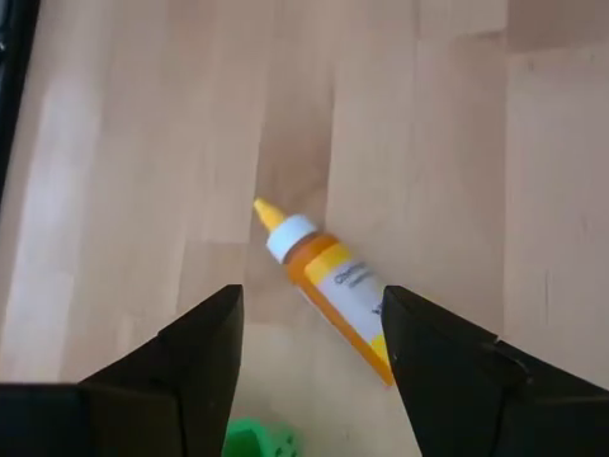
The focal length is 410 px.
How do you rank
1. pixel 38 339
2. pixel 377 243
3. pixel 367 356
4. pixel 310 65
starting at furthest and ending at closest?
1. pixel 38 339
2. pixel 310 65
3. pixel 377 243
4. pixel 367 356

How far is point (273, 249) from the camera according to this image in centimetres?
22.0

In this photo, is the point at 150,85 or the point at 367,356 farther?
the point at 150,85

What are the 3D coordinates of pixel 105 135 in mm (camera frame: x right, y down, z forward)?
(-154, -72, 307)

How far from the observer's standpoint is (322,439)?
0.22m

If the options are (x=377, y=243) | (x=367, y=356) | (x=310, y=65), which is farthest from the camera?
(x=310, y=65)

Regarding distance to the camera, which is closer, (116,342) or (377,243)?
(377,243)

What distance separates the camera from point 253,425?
0.18m

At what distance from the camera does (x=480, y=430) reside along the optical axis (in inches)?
2.59

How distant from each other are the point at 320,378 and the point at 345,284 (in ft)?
0.21

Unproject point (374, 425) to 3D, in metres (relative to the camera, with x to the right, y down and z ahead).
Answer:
(0.036, 0.102, 0.214)

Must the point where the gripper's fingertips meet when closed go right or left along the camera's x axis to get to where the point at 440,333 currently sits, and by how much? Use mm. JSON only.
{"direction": "right", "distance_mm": 24}

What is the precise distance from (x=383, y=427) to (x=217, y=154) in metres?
0.19

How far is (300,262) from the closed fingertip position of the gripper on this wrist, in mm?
97

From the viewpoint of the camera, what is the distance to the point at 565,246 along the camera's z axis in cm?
20.3

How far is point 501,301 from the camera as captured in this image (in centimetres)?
20.7

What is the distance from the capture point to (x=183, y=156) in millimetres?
281

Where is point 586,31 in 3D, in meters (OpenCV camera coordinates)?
(0.142, -0.099, 0.217)

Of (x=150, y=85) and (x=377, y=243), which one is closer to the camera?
(x=377, y=243)

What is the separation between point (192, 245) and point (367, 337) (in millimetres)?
134

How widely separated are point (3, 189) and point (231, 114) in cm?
22.2

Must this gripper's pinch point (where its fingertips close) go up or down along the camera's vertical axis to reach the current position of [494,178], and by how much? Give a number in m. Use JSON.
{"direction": "up", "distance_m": 0.046}

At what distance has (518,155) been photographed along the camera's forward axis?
0.22 meters

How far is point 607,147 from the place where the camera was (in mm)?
205

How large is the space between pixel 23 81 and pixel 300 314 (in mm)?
326

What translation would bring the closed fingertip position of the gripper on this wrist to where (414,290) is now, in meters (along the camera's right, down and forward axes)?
(0.055, 0.012, 0.110)

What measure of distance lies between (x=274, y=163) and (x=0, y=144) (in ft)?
0.84
